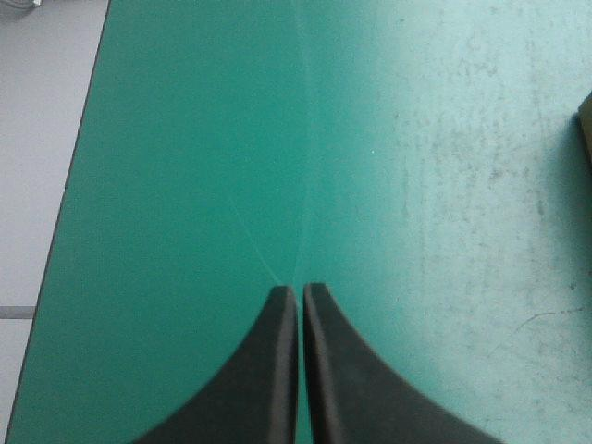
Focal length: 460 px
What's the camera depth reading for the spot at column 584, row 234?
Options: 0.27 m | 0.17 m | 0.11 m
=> 0.27 m
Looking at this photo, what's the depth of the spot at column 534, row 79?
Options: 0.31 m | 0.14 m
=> 0.31 m
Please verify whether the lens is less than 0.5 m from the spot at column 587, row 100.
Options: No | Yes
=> Yes
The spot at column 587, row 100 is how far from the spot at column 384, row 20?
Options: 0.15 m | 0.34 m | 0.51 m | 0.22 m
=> 0.15 m
